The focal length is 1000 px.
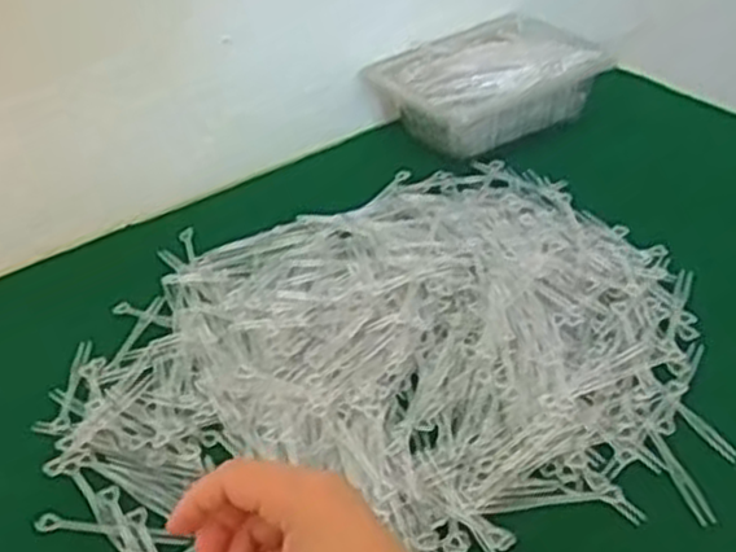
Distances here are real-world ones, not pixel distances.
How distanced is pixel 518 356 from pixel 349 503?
21.4cm

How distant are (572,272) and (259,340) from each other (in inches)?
8.25

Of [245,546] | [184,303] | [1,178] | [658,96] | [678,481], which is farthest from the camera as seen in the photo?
[658,96]

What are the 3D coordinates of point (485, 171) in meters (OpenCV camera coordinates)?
(0.092, -0.081, 0.784)

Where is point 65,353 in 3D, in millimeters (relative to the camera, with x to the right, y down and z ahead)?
(-199, 51, 654)

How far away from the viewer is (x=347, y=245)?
0.70m

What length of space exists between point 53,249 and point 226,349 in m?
0.24

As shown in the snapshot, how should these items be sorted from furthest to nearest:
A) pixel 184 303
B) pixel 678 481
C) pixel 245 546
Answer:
1. pixel 184 303
2. pixel 678 481
3. pixel 245 546

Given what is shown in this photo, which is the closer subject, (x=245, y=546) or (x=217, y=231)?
(x=245, y=546)

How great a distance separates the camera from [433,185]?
76.8 centimetres

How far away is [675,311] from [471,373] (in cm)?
14.0

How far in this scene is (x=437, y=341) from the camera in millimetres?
623

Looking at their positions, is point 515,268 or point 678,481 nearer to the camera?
point 678,481

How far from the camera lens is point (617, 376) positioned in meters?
0.58

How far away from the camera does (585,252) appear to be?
2.207 feet

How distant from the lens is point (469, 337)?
2.025ft

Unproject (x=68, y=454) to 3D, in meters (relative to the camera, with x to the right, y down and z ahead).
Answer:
(-0.173, 0.103, 0.574)

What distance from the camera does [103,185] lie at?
0.80 meters

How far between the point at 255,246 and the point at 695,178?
12.93 inches

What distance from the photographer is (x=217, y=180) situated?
2.752ft

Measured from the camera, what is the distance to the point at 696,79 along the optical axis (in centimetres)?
129.8

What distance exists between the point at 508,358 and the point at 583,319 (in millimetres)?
63

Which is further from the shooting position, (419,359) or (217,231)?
(217,231)
